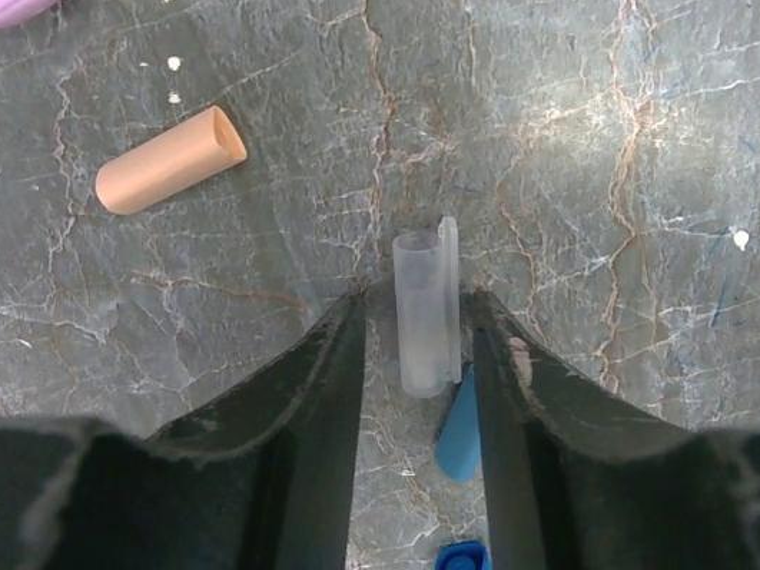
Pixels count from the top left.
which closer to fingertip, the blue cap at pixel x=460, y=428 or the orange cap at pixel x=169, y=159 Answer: the blue cap
